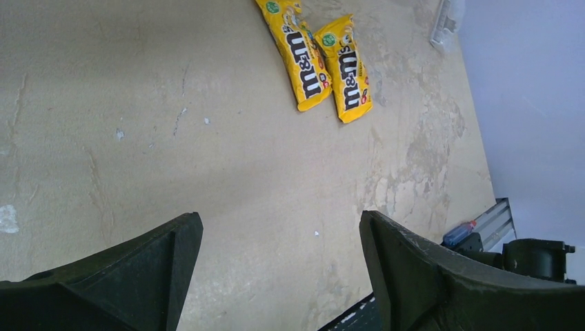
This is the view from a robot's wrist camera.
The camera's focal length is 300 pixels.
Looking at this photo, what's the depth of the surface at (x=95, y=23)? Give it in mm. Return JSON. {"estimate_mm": 222}
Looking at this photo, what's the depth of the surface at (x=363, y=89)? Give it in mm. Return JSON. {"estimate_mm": 377}
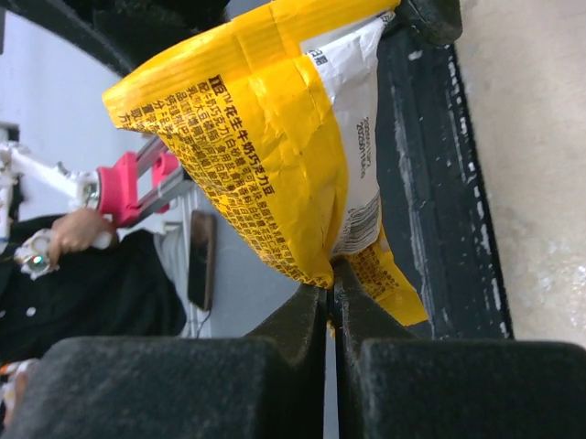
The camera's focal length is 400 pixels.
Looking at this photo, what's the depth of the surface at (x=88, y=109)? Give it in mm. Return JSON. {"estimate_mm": 2315}
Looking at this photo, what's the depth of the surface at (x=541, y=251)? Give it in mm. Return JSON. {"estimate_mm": 261}
